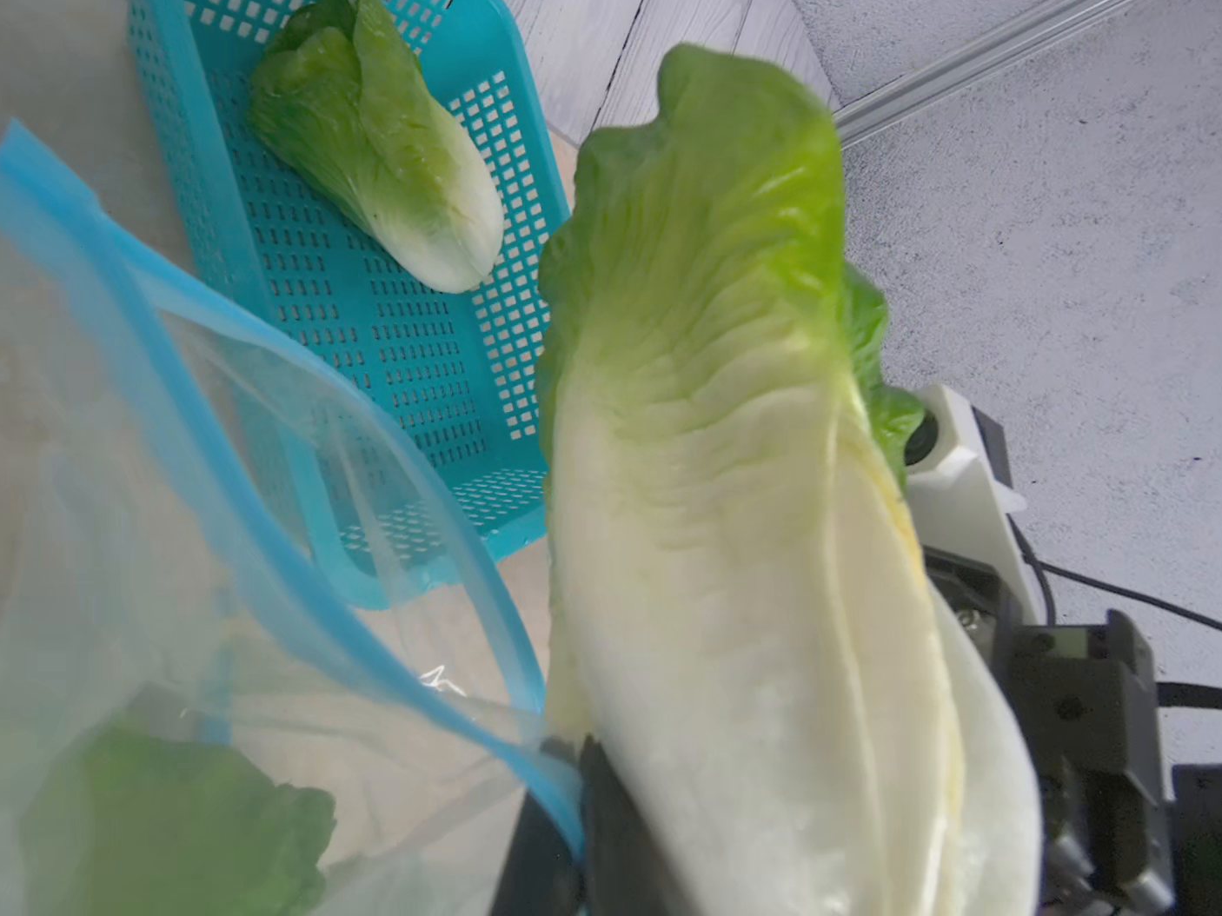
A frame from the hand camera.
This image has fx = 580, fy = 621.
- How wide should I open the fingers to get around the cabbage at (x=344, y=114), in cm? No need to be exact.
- 8 cm
